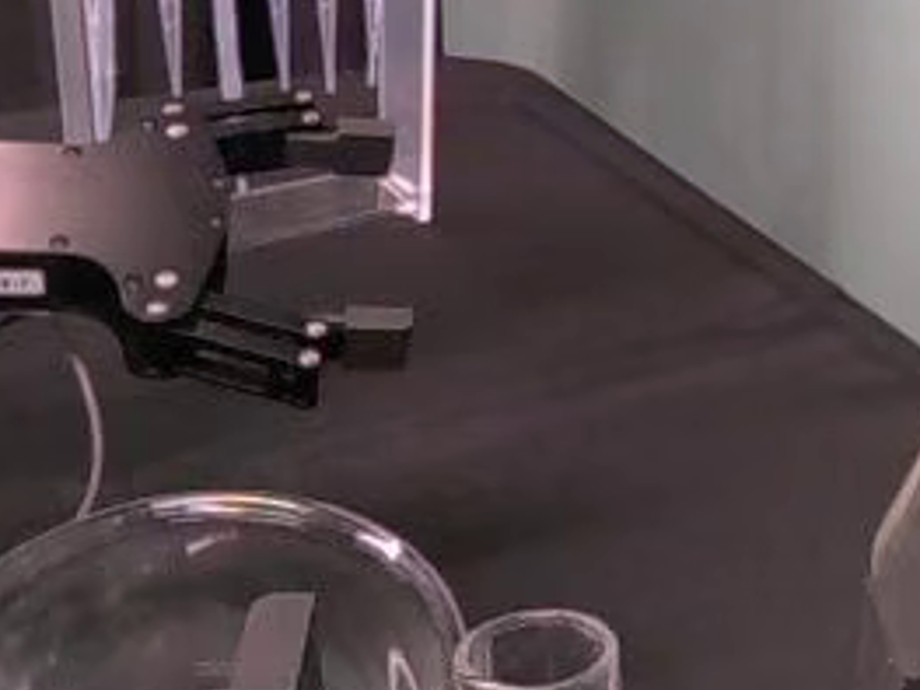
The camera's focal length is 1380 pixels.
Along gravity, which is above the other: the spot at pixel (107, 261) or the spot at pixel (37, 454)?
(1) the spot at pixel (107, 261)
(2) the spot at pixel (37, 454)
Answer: 1
